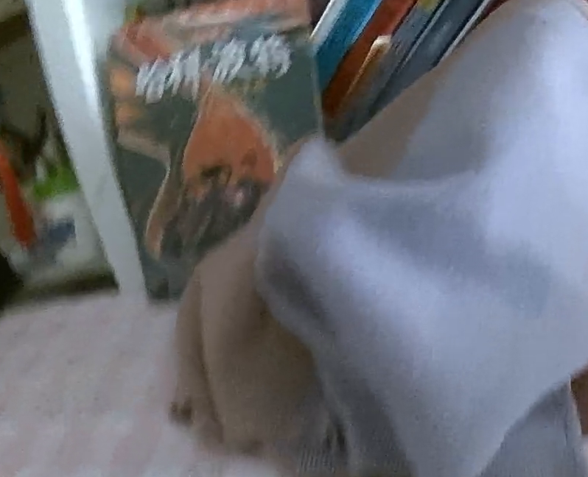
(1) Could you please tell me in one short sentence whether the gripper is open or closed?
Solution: The gripper's state can't be determined because its jaws aren't clearly visible.
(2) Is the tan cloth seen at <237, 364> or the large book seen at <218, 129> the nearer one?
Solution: The tan cloth.
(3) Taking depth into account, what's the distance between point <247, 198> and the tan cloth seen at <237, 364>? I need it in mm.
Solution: 150 mm.
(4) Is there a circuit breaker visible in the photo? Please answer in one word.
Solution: No
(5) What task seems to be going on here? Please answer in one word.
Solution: Folding
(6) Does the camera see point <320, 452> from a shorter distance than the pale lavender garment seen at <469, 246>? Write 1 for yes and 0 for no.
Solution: 0
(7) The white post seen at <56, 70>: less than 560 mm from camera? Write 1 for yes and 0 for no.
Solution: 1
